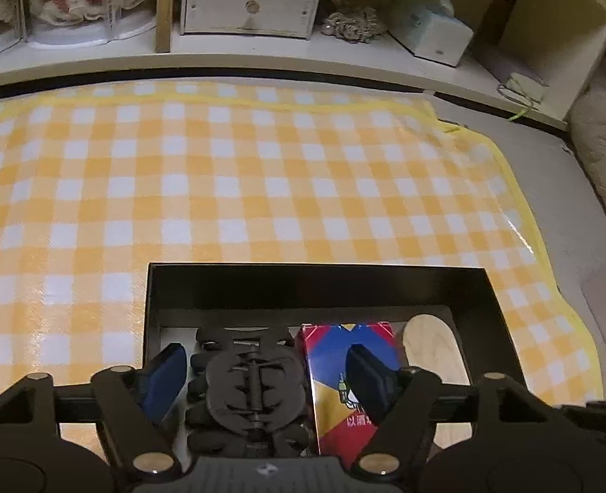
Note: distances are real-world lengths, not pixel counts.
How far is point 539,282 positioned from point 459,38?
0.41m

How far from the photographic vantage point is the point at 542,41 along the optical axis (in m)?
0.58

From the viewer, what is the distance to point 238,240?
0.861 feet

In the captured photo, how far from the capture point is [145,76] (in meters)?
0.39

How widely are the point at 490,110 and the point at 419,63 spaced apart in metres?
0.14

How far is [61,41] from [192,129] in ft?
0.88

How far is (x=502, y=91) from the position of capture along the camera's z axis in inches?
21.77

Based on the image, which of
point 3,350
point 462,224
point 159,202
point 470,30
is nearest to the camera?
point 3,350

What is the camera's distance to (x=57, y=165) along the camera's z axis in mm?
243

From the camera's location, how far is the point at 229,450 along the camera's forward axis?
6.03 inches

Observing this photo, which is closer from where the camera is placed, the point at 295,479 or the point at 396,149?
the point at 295,479

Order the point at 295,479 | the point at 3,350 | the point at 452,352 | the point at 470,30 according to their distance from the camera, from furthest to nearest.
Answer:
1. the point at 470,30
2. the point at 452,352
3. the point at 3,350
4. the point at 295,479

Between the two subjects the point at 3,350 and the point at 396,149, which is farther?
the point at 396,149

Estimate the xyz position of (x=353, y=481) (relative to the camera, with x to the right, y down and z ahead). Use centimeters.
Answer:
(0.9, 3.9, 5.6)

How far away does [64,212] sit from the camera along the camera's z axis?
22.9 centimetres

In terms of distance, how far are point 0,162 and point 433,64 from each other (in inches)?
23.11

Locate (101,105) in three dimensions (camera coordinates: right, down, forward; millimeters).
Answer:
(-173, -126, 285)

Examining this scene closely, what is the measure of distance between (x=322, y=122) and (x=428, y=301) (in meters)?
0.20

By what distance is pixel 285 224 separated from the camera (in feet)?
0.92

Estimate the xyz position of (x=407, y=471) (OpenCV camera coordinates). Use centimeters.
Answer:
(2.0, 4.0, 5.9)

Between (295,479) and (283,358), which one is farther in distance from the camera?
(283,358)

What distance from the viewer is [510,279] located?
12.30 inches

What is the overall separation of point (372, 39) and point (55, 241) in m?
0.53
